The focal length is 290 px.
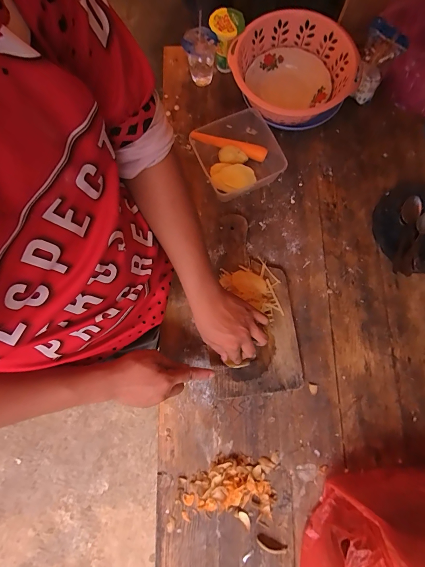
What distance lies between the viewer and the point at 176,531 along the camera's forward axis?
49.5 cm

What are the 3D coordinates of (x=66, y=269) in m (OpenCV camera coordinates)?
(-0.143, -0.014, 0.285)

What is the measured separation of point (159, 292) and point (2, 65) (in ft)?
1.102

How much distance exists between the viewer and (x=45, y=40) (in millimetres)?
188

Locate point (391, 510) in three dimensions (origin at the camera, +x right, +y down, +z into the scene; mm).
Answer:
(264, 337, 435)

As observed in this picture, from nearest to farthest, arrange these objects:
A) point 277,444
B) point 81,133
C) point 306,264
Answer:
1. point 81,133
2. point 277,444
3. point 306,264

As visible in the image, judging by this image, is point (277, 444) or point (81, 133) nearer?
point (81, 133)

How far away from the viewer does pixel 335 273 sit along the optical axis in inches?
22.67

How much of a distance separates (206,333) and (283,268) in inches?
8.50

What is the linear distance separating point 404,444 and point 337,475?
0.129m

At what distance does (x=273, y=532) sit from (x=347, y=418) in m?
0.225

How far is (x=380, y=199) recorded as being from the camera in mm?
582

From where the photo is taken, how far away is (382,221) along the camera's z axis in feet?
1.896

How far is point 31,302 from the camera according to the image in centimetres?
27.5

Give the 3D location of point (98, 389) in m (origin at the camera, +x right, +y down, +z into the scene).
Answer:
(-0.166, 0.154, 0.427)

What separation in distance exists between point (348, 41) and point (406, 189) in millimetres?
303

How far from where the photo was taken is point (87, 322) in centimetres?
33.8

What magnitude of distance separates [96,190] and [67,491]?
53.56 inches

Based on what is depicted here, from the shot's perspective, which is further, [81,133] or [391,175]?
[391,175]

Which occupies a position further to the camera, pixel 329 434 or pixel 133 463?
pixel 133 463

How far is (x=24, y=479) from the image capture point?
1.182 m

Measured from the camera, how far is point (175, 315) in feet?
1.843

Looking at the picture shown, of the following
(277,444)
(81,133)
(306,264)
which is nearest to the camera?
(81,133)
